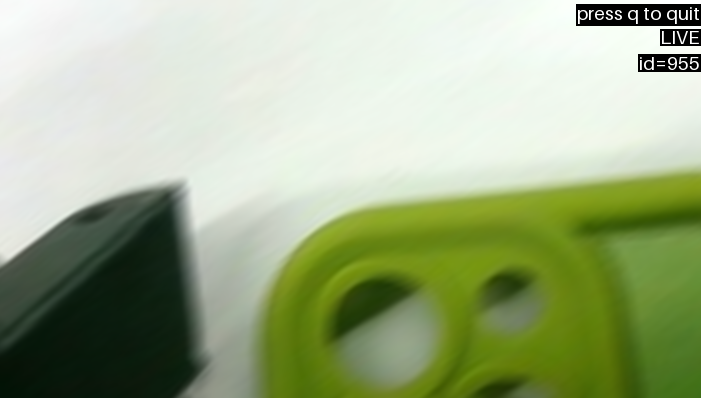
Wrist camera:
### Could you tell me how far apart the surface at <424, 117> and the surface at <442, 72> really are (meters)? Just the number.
0.007

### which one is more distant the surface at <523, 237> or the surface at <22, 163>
surface at <22, 163>

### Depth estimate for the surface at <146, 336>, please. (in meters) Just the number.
0.083

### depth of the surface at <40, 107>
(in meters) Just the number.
0.115

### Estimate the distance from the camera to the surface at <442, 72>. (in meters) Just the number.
0.106

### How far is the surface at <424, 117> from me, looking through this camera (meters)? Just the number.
0.105

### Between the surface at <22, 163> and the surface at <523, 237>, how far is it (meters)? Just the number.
0.071

